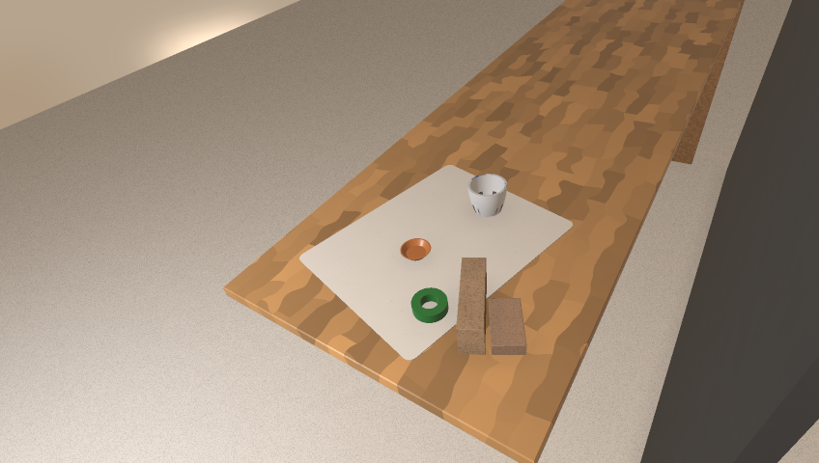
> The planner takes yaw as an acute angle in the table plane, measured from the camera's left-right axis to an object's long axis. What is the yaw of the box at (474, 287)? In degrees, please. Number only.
82
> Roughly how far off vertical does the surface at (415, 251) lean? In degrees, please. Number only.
89
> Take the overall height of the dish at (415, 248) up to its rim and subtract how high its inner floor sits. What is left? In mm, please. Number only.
10
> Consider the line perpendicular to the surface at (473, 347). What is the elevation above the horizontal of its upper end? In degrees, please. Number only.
0
